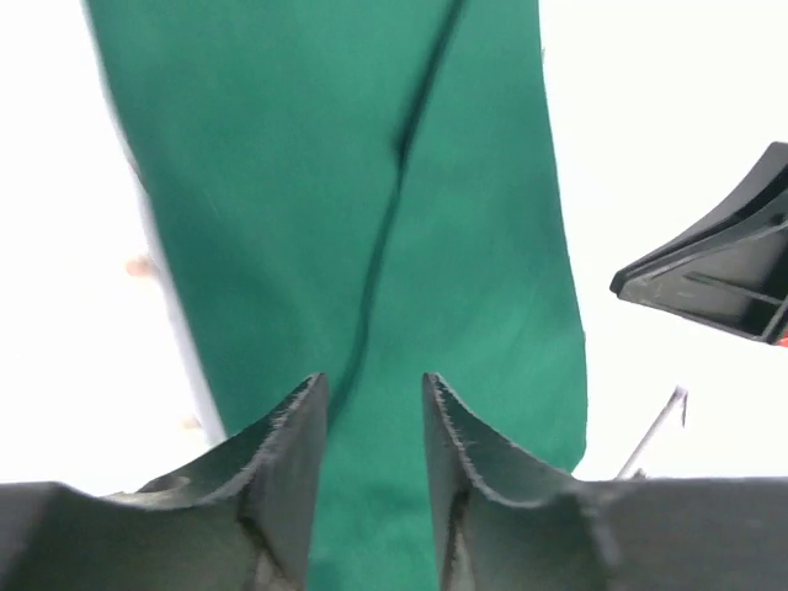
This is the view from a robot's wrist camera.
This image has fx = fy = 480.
Input: Which way should the end effector shift to line up with the green drape seen at (346,160), left or right?
Output: left
Input: would 30 cm of forward travel leave the gripper short of the green drape seen at (346,160)
(yes/no)
Output: no
